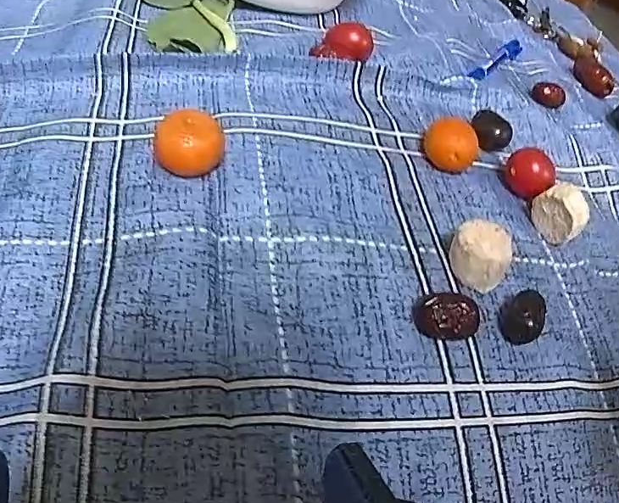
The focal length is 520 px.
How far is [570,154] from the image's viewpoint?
0.328m

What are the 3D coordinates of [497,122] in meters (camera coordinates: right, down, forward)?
(0.119, -0.080, 0.302)

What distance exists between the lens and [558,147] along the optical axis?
0.330m

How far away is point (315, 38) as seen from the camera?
35.4 cm

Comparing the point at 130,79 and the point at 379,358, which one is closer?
the point at 379,358

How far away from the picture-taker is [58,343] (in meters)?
0.172

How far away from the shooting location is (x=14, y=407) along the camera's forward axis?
5.98 inches

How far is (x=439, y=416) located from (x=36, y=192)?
20.0 cm

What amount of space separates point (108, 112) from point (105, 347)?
0.482 feet

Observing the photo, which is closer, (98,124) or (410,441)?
(410,441)

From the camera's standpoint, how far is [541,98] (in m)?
0.373

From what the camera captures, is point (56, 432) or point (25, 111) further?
point (25, 111)

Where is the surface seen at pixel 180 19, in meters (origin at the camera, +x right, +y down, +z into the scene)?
(-0.083, -0.169, 0.341)

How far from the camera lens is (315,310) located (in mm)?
207

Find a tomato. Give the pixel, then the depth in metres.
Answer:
(530, 170), 0.275 metres

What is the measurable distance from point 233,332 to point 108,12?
0.277 meters

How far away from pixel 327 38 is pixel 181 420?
0.272 m

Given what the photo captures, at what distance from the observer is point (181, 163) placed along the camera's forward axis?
229 mm
